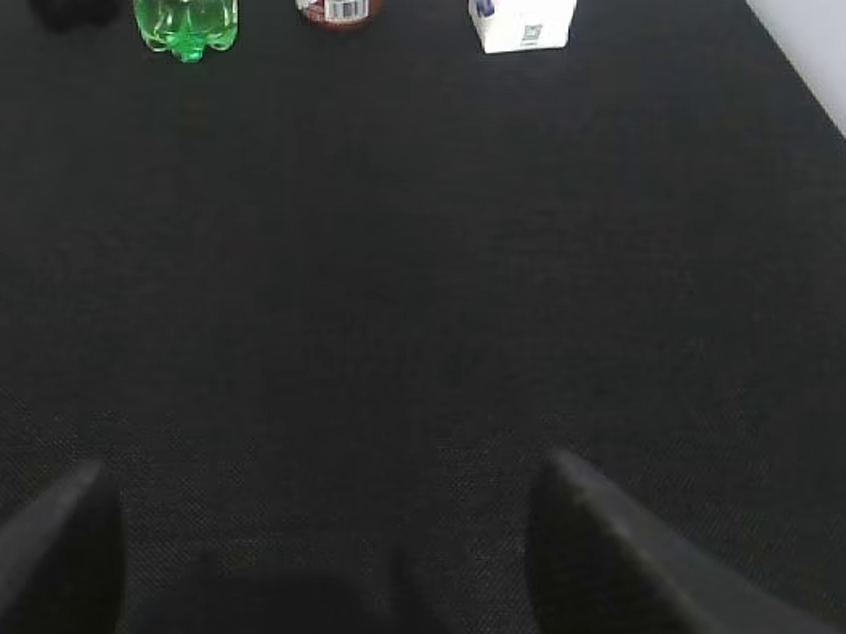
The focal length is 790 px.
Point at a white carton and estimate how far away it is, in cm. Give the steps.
Position in the image: (525, 23)
Opposite edges: (474, 27), (570, 27)
Size in the image = 570 - 474 = 96 px
Physical size ≈ 5.4 cm
Depth = focal length * physical size / size in the image = 790 * 5.4 / 96 = 44.4 cm
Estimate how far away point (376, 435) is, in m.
0.303
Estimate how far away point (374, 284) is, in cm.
34.9
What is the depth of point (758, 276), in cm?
34.7
